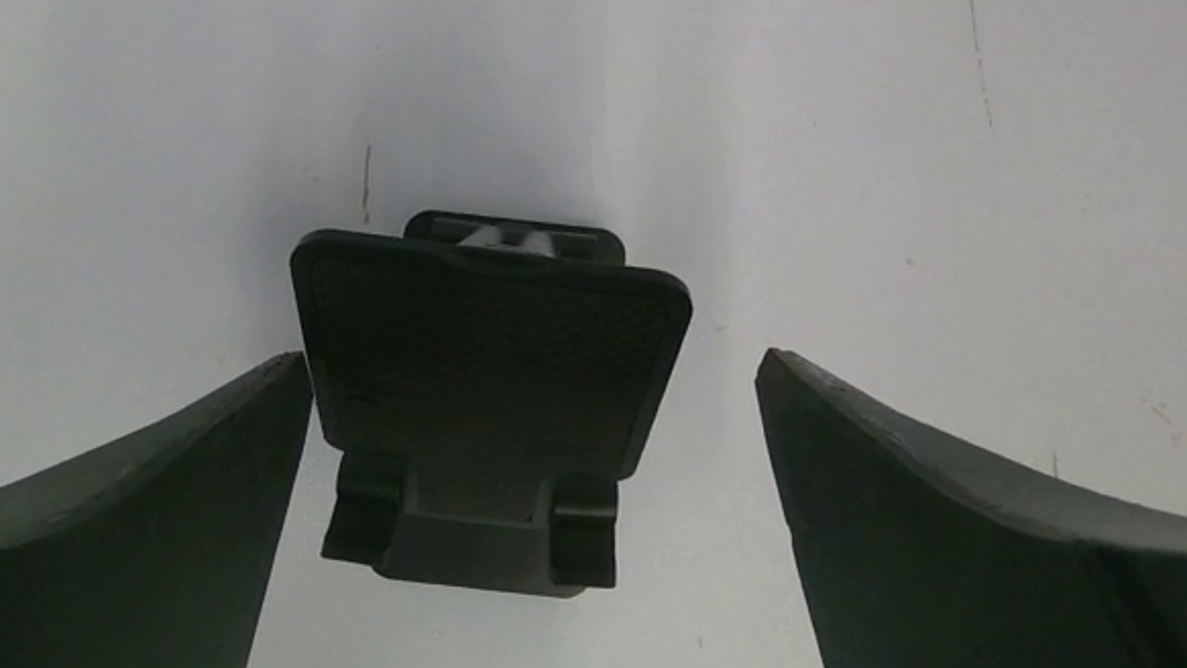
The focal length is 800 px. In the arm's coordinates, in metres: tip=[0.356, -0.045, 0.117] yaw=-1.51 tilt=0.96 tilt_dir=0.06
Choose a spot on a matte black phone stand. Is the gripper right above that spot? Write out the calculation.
Matte black phone stand: pixel (491, 357)
Where the gripper would land: (532, 351)
Error right in the image ~ -0.007 m
Error up in the image ~ -0.001 m
Image right, in the arm's axes = (cos(yaw), sin(yaw)) = (cos(-1.51), sin(-1.51)) = (0.061, -0.998)
Image up, in the arm's axes = (-sin(yaw), cos(yaw)) = (0.998, 0.061)
Move = error right * image right + error up * image up = -0.007 * (0.061, -0.998) + (-0.001) * (0.998, 0.061) = (-0.001, 0.007) m
New position = tip + move = (0.356, -0.045) + (-0.001, 0.007) = (0.355, -0.038) m
Length of the move = sqrt((-0.001)**2 + 0.007**2) = 0.007 m
Lined up (within 0.02 m)? 0.007 < 0.02, so yes
